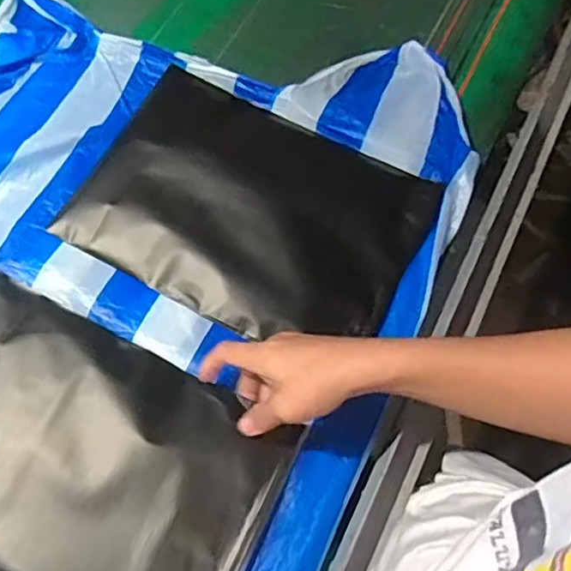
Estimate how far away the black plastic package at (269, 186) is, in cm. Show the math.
Edge pixels: (105, 152), (396, 284)
True span ≈ 33.9 cm
Span in the image = √((396 − 105)² + (284 − 152)²) = 320 px
Focal length ≈ 630 px
Distance from the camera = focal length × true span ÷ span in the image = 630 × 33.9 ÷ 320 = 66.7 cm
